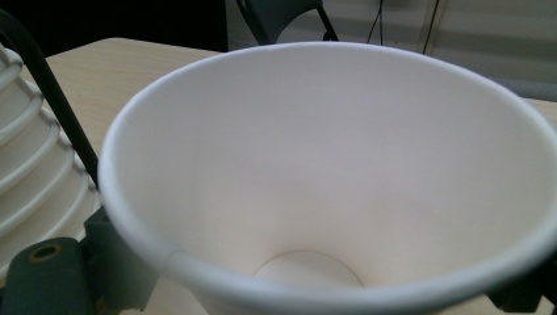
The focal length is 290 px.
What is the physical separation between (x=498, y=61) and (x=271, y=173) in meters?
1.477

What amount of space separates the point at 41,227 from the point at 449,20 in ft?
4.844

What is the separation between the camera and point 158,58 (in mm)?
418

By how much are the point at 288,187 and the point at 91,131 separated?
231mm

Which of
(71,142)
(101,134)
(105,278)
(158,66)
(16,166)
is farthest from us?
(158,66)

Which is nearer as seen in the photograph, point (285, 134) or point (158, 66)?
point (285, 134)

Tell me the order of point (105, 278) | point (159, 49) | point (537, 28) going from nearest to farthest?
point (105, 278) < point (159, 49) < point (537, 28)

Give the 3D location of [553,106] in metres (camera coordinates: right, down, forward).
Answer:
(0.256, -0.047, 0.264)

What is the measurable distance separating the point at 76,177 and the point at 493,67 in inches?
60.47

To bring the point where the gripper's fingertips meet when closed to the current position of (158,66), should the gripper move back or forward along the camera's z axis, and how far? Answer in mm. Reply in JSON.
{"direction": "forward", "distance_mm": 280}

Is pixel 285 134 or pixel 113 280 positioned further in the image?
pixel 285 134

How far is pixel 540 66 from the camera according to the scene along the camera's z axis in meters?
1.137

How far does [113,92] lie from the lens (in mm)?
333

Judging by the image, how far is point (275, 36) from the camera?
622 mm

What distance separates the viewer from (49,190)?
10.6 centimetres

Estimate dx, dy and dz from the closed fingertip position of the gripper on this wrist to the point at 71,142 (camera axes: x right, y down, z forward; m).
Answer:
(-0.097, -0.013, 0.009)

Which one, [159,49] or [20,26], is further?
[159,49]

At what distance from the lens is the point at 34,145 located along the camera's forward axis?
10.2 centimetres

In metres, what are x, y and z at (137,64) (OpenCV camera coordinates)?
(-0.198, -0.130, 0.399)

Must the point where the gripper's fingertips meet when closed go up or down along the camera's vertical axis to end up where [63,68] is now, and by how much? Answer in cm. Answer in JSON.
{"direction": "up", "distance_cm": 13.2}

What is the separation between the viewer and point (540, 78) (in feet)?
3.804

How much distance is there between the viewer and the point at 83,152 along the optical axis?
0.125 meters

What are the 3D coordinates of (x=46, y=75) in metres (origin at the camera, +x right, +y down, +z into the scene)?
(-0.085, -0.030, 0.105)

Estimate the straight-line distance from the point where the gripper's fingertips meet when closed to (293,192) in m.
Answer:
0.018

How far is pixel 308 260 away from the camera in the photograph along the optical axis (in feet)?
0.489

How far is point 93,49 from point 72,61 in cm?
5.1

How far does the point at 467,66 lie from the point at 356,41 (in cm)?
50.2
